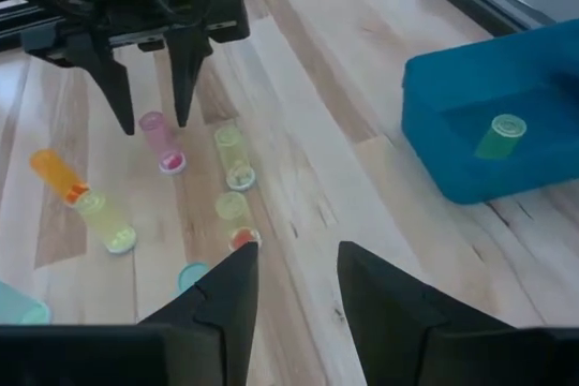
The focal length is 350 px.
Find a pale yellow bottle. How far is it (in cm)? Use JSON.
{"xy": [108, 225], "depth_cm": 27.7}
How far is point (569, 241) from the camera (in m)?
0.263
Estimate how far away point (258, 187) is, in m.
0.325
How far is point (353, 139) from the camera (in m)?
0.344
